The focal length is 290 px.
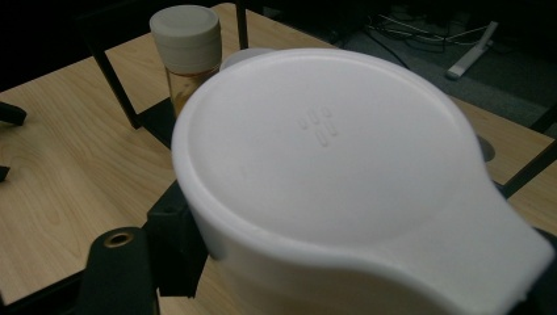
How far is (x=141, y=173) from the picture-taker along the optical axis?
1.053 ft

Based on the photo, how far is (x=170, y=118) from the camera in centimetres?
35.7

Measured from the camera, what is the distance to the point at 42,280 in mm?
247

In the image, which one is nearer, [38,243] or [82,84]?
[38,243]

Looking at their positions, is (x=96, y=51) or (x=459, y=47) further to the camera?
(x=459, y=47)

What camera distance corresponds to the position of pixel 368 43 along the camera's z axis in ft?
5.648

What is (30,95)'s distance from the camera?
40.5 centimetres

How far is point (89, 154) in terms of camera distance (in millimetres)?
338

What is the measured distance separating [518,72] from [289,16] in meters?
1.368

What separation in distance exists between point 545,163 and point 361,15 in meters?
1.696

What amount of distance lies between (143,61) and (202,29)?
0.957 feet

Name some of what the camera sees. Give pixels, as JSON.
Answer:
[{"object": "white lid", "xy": [329, 163]}]

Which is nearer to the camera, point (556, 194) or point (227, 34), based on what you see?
point (556, 194)

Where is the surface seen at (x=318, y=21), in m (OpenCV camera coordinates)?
(0.262, -0.870, 1.805)

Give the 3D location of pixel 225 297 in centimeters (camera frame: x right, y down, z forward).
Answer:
(-4.4, 11.8, 24.0)

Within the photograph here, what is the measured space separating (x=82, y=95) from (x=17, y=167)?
13.2cm

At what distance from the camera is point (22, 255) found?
10.24 inches

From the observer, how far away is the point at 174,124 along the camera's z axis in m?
0.351
